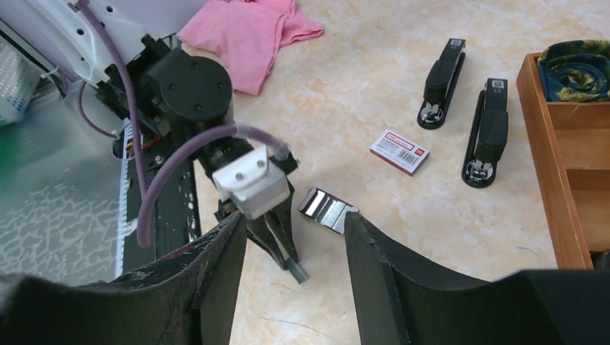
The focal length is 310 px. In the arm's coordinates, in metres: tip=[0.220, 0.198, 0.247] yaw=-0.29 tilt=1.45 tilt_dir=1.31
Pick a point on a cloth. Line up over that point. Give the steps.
Cloth: pixel (572, 64)
Spot straight below the gripper: (350, 307)
Gap right in the picture ~ 0.298 m
Gap up in the picture ~ 0.250 m
Picture right, in the arm's axes = (cos(yaw), sin(yaw)) = (cos(-0.29), sin(-0.29)) = (0.958, -0.286)
Picture up, in the arm's axes = (-sin(yaw), cos(yaw)) = (0.286, 0.958)
Move = gap right * picture right + gap up * picture up = 0.298 * (0.958, -0.286) + 0.250 * (0.286, 0.958) = (0.357, 0.154) m
Target = tip + move = (0.220, 0.198) + (0.357, 0.154) = (0.577, 0.352) m
Length of the move = sqrt(0.357**2 + 0.154**2) = 0.389 m
Already lined up (within 0.02 m)? 0.389 >= 0.02, so no
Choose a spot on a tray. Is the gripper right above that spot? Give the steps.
Tray: pixel (568, 126)
Spot straight below the gripper: (350, 307)
Gap right in the picture ~ 0.280 m
Gap up in the picture ~ 0.184 m
Picture right, in the arm's axes = (cos(yaw), sin(yaw)) = (cos(-0.29), sin(-0.29)) = (0.958, -0.286)
Picture up, in the arm's axes = (-sin(yaw), cos(yaw)) = (0.286, 0.958)
Move = gap right * picture right + gap up * picture up = 0.280 * (0.958, -0.286) + 0.184 * (0.286, 0.958) = (0.321, 0.096) m
Target = tip + move = (0.220, 0.198) + (0.321, 0.096) = (0.541, 0.294) m
Length of the move = sqrt(0.321**2 + 0.096**2) = 0.335 m
Lined up (within 0.02 m)? 0.335 >= 0.02, so no
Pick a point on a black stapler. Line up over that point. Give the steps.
Black stapler: pixel (488, 139)
Spot straight below the gripper: (350, 307)
Gap right in the picture ~ 0.165 m
Gap up in the picture ~ 0.142 m
Picture right, in the arm's axes = (cos(yaw), sin(yaw)) = (cos(-0.29), sin(-0.29)) = (0.958, -0.286)
Picture up, in the arm's axes = (-sin(yaw), cos(yaw)) = (0.286, 0.958)
Move = gap right * picture right + gap up * picture up = 0.165 * (0.958, -0.286) + 0.142 * (0.286, 0.958) = (0.199, 0.089) m
Target = tip + move = (0.220, 0.198) + (0.199, 0.089) = (0.419, 0.287) m
Length of the move = sqrt(0.199**2 + 0.089**2) = 0.218 m
Already lined up (within 0.02 m)? 0.218 >= 0.02, so no
